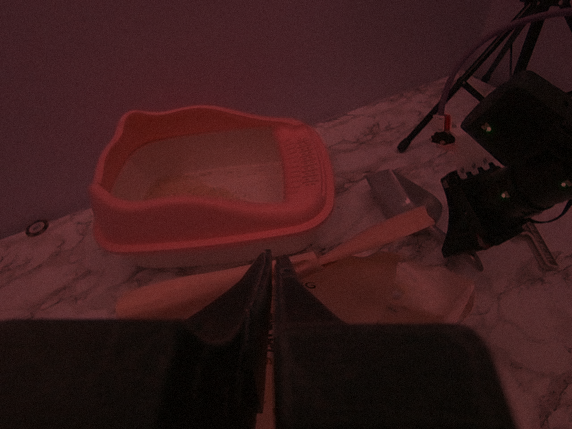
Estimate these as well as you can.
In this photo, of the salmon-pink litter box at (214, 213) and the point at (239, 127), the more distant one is the point at (239, 127).
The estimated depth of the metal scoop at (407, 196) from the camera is 54.8 cm.
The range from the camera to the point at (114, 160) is 56.6 cm.
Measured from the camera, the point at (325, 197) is 50.7 cm away.
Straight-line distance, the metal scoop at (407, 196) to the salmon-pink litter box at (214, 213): 29.8 cm.
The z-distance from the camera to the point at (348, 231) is 57.2 cm.
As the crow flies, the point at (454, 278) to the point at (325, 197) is 24.5 cm.
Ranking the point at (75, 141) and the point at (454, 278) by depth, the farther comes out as the point at (75, 141).
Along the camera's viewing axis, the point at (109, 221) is 45.9 cm out.
